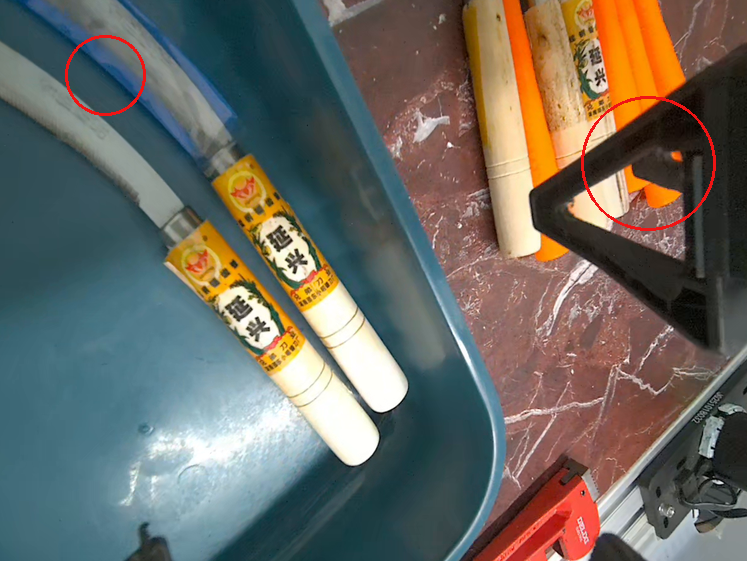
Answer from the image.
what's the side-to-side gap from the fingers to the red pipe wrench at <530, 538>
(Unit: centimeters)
10.6 cm right.
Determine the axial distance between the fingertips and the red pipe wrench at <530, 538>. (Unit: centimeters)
~13.5 cm.
